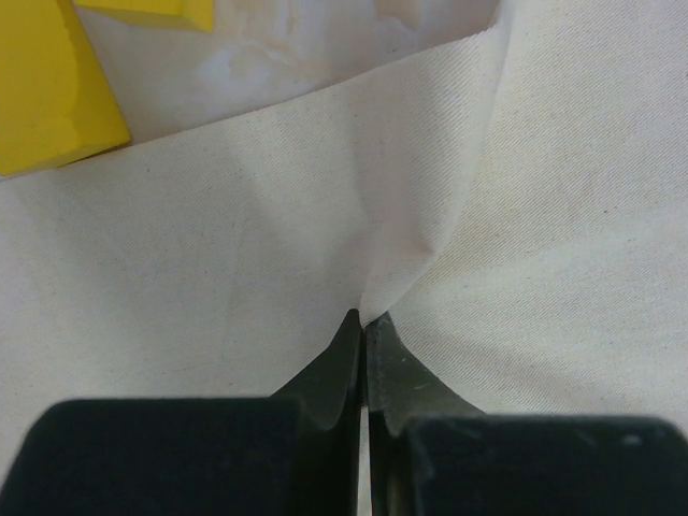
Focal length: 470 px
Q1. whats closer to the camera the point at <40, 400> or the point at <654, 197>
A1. The point at <654, 197>.

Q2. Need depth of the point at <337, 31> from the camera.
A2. 5.2 in.

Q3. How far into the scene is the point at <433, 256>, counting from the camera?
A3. 5.3 in.

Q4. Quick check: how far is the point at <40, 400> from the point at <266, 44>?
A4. 5.8 in.

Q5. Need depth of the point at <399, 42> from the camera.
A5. 5.2 in.

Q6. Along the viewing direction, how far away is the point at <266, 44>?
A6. 5.3 in.

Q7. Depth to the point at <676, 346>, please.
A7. 5.9 in.

